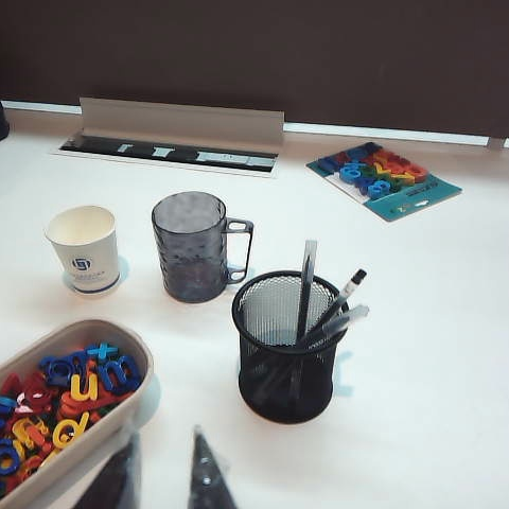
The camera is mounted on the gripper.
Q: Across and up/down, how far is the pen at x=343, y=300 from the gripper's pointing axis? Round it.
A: Right by 11 cm / down by 14 cm
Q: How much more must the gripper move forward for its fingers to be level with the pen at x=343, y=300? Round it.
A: 24 cm
